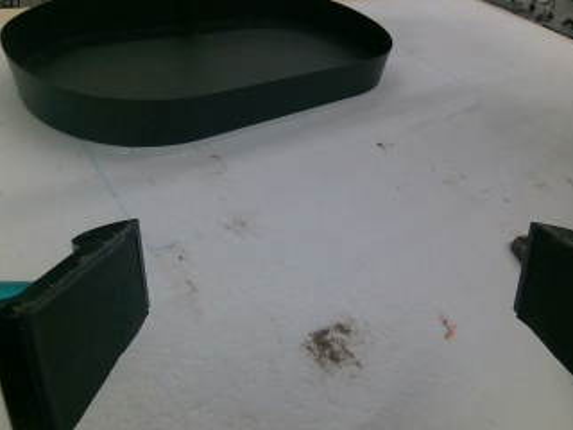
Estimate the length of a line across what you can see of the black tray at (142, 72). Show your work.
Real size ≈ 25.1 cm
Opposite edges: (13, 73), (380, 73)
Size in pixels = 380 − 13 = 367 px
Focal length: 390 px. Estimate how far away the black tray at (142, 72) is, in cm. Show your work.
Depth = focal length × real size ÷ size in pixels = 390 × 25.1 ÷ 367 = 26.7 cm
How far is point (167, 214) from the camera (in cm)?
19.3
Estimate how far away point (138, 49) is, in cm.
30.5
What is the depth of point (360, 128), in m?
0.285
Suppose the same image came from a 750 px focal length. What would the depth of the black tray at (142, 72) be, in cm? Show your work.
Depth = focal length × real size ÷ size in pixels = 750 × 25.1 ÷ 367 = 51.3 cm
